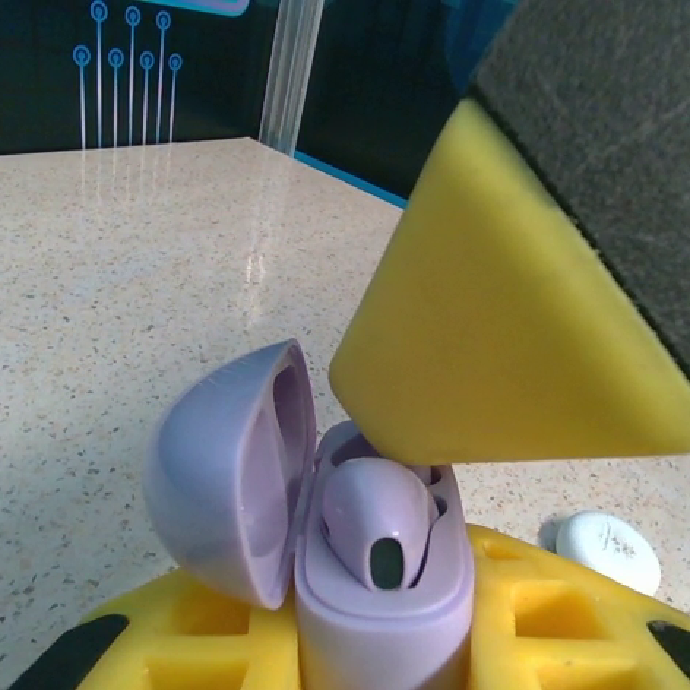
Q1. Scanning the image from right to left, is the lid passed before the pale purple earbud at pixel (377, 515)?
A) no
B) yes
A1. A

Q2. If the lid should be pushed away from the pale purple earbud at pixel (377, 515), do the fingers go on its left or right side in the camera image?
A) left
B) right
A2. B

